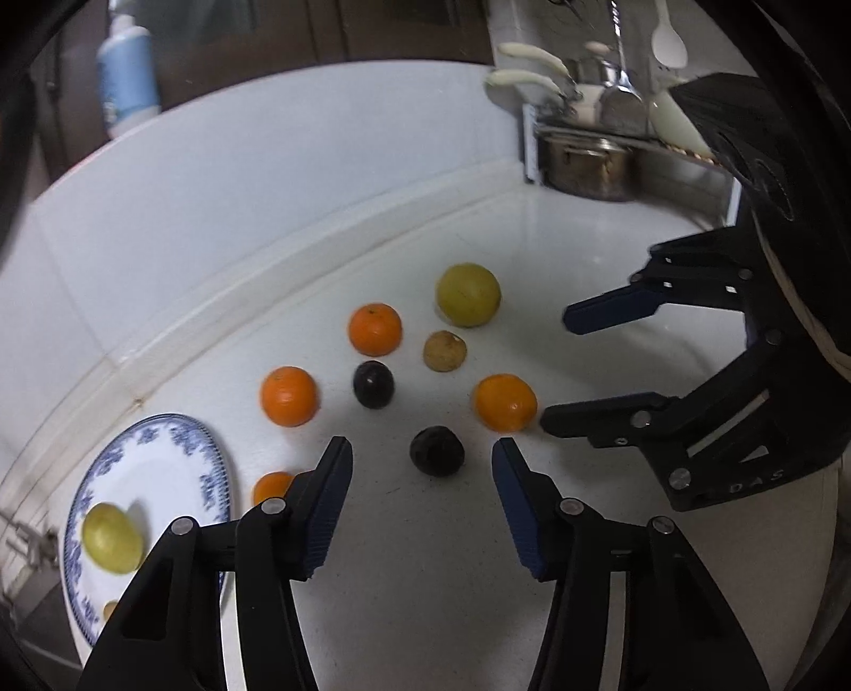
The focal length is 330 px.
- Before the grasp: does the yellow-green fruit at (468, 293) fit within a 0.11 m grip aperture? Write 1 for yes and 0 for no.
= 1
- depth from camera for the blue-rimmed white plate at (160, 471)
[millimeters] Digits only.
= 183
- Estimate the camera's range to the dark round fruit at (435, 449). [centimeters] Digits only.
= 15.7
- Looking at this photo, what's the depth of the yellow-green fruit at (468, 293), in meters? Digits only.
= 0.230
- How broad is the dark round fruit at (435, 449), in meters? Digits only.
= 0.027
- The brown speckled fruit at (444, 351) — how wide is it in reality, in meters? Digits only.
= 0.028
